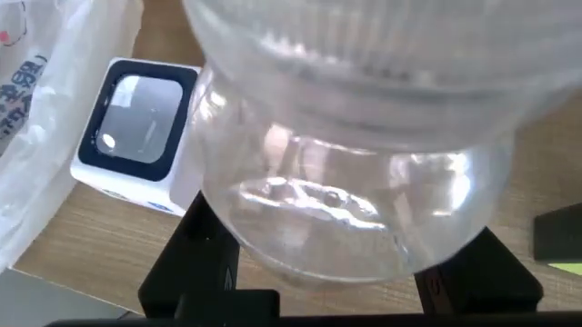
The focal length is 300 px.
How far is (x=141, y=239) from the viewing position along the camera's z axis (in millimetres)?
254

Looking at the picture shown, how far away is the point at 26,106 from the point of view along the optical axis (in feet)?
1.080

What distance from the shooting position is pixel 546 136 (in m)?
0.230

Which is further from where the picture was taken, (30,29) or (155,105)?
(30,29)

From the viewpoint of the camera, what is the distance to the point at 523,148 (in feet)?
0.754

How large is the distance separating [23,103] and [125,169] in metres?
0.224

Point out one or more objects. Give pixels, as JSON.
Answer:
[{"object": "bottle", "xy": [346, 163]}]

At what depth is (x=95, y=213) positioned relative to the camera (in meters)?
0.270

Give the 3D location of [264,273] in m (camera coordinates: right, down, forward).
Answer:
(-0.020, 0.086, 0.227)

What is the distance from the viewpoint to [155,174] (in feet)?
0.678

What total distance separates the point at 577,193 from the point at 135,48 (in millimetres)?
435

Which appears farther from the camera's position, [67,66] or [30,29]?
[30,29]

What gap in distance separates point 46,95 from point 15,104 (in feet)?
0.430

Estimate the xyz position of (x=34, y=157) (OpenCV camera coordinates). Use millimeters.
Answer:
(-203, -3, 233)

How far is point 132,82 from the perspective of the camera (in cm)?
23.9

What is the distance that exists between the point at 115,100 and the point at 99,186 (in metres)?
0.070

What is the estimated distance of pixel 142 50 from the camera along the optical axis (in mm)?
338

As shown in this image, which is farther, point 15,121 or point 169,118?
point 15,121
